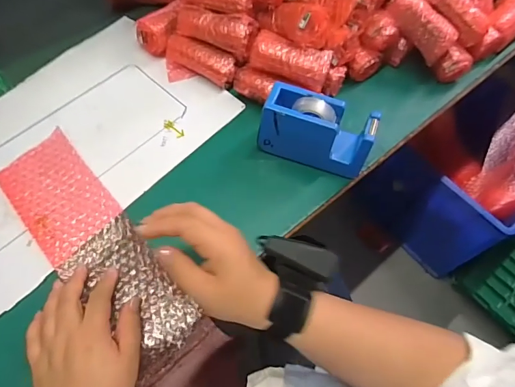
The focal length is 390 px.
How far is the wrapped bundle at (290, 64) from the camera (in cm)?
49.0
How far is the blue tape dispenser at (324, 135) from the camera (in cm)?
46.0
